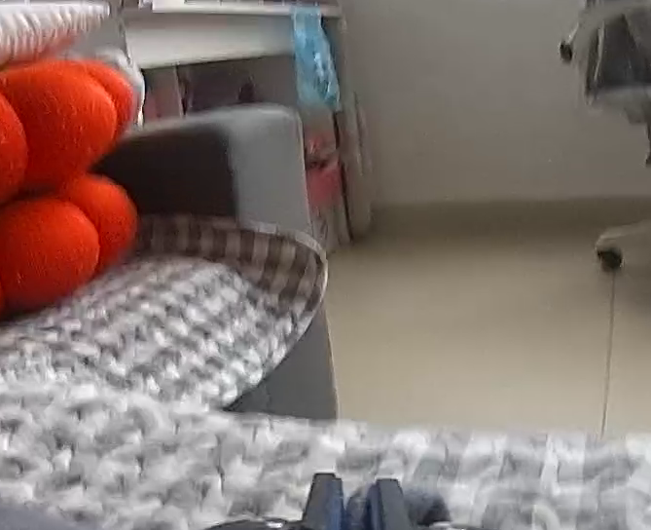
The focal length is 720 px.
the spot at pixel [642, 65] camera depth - 1.47 m
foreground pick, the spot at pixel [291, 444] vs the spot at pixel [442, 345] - the spot at pixel [291, 444]
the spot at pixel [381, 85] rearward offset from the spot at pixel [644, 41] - 0.81 m
